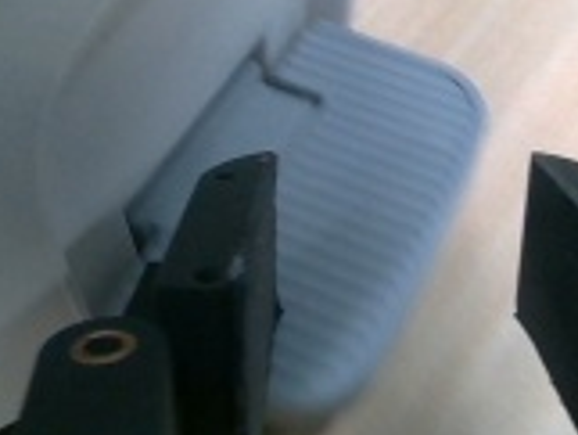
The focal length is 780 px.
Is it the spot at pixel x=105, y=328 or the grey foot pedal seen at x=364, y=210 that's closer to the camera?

That's the spot at pixel x=105, y=328.

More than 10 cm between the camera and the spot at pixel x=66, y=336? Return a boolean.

false

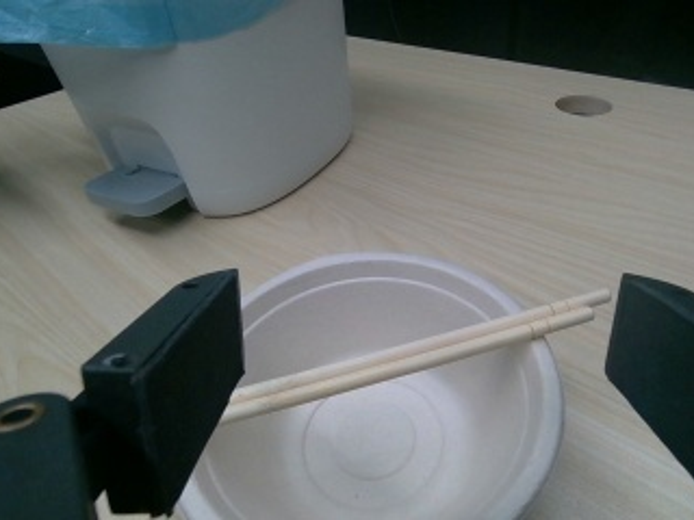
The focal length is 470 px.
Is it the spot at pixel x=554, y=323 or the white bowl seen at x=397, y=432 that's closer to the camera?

That's the spot at pixel x=554, y=323.

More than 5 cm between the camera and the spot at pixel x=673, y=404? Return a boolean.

true

